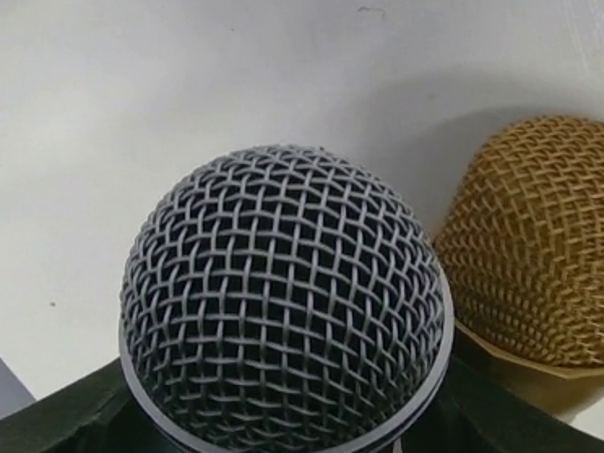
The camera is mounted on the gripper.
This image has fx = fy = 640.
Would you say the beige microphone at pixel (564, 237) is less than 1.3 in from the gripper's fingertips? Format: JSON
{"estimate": false}
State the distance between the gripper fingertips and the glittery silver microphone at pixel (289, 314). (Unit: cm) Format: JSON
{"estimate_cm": 6.4}
